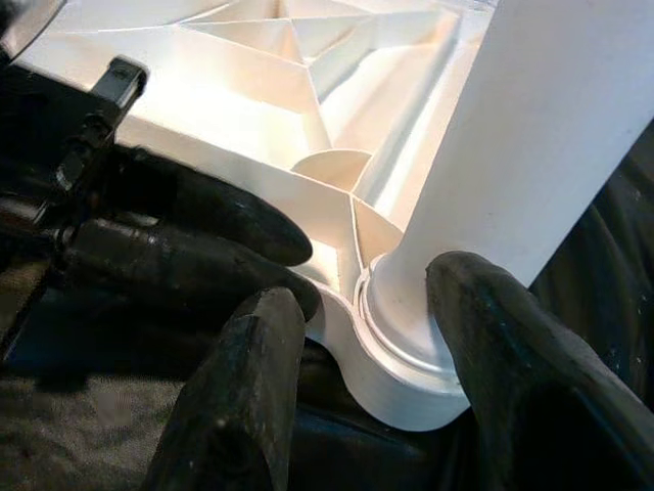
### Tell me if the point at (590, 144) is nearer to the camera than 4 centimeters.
no

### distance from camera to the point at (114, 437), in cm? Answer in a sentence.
In this image, the depth of the point at (114, 437) is roughly 12 centimeters.

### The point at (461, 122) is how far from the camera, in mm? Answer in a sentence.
In this image, the depth of the point at (461, 122) is roughly 89 millimeters.

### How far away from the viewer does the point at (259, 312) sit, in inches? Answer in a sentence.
The camera is separated from the point at (259, 312) by 3 inches.

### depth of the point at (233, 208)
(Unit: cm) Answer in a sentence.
From where the picture was taken, the point at (233, 208) is about 14 centimeters away.

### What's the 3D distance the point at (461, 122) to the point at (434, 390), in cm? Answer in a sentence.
Measured point to point, the point at (461, 122) and the point at (434, 390) are 7 centimeters apart.

